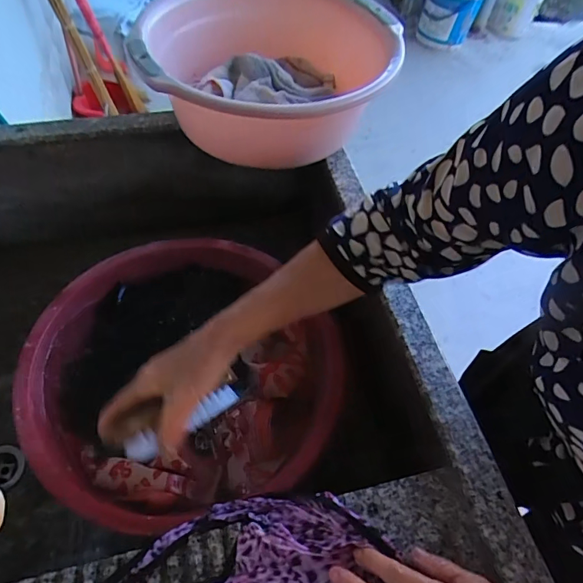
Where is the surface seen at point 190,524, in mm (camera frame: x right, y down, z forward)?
(-95, 221, 399)

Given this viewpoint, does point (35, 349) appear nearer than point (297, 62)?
Yes

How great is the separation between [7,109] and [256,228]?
1.254m

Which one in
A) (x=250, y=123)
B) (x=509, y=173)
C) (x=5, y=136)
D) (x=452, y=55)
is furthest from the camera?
(x=452, y=55)

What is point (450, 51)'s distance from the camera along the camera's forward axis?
8.325ft

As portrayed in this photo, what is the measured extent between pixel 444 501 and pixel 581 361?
0.202 meters

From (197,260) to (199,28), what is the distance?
0.331 m

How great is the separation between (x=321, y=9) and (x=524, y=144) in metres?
0.508

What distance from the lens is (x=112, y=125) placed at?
0.610 metres

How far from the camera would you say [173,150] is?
0.654m

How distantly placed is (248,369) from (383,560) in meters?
0.266

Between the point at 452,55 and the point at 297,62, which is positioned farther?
the point at 452,55

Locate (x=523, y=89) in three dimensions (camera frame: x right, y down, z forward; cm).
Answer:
(13.3, -11.5, 26.7)

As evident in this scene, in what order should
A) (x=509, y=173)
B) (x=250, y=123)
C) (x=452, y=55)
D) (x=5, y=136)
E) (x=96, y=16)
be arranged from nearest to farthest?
(x=509, y=173) < (x=250, y=123) < (x=5, y=136) < (x=96, y=16) < (x=452, y=55)

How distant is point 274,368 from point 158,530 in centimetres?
22.3

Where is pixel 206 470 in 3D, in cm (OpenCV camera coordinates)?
(-9.6, 20.4, 48.3)

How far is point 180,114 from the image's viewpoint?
0.523 metres

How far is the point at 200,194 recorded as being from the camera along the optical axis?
0.727 metres

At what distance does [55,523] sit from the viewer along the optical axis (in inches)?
20.47

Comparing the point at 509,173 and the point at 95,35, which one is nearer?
the point at 509,173

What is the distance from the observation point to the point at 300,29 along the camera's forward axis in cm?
67.1

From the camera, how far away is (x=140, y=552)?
384mm

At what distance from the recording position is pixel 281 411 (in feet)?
1.734
